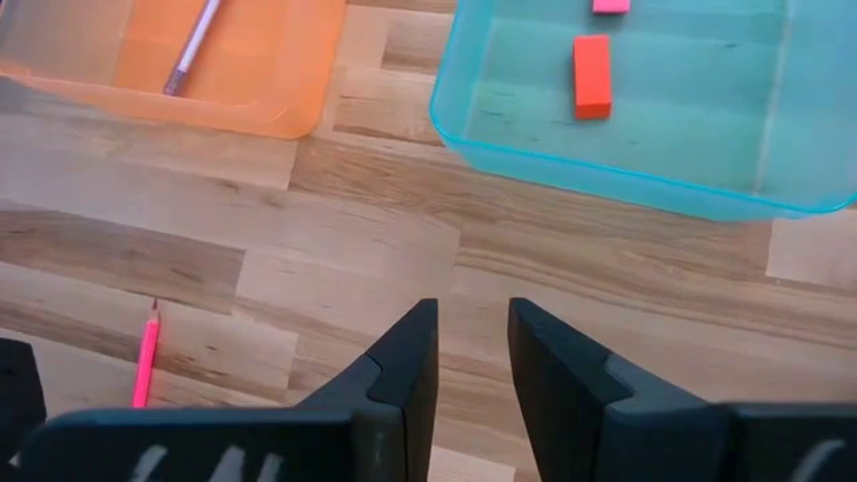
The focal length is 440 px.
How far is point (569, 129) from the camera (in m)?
0.264
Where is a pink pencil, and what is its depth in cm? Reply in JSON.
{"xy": [153, 326], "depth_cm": 28.5}
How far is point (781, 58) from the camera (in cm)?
25.1
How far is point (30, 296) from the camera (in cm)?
30.4
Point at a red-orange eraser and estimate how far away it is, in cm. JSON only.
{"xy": [593, 91], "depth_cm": 25.4}
